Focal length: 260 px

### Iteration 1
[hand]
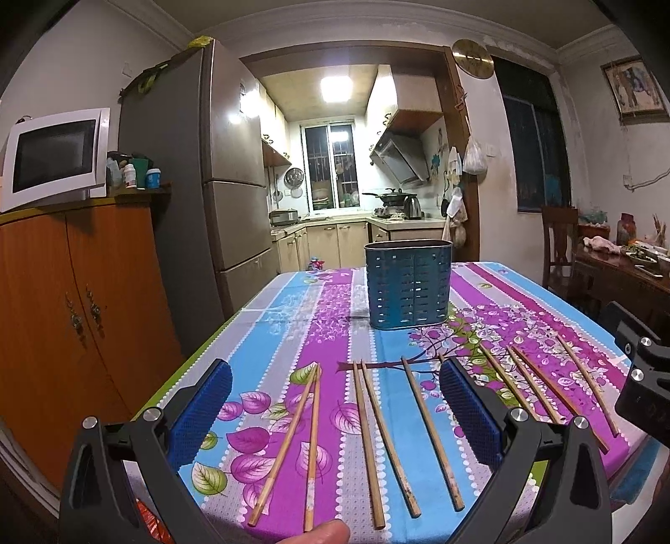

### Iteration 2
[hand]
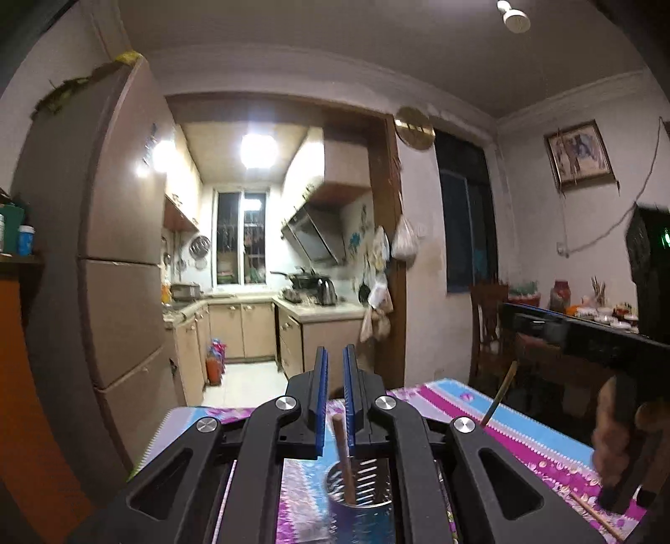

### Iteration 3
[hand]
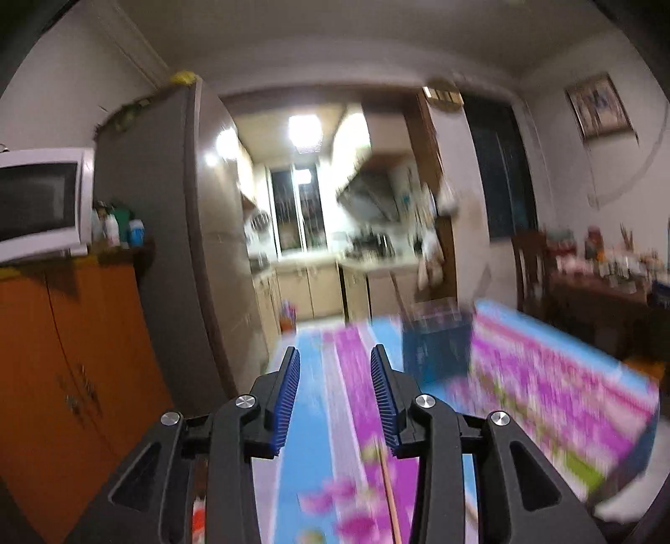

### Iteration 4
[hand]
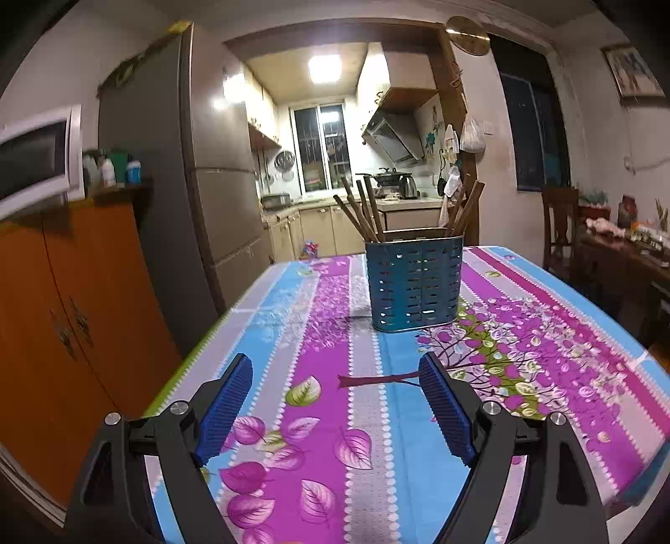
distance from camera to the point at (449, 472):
16.6cm.
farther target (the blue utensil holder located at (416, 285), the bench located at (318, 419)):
The blue utensil holder.
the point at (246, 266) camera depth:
110.5cm.
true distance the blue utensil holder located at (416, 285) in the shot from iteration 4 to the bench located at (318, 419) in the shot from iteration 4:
22.7cm.
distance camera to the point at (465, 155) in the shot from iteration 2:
188.9cm.
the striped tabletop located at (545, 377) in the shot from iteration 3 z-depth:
36.6cm.
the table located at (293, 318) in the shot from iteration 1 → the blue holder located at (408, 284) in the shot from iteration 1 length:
24.5cm.
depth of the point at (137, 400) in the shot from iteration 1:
63.0cm.
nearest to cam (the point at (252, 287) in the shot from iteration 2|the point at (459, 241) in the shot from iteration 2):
The point at (459, 241) in the shot from iteration 2.
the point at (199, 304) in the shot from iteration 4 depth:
92.5cm.
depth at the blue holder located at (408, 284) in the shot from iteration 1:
41.4cm.
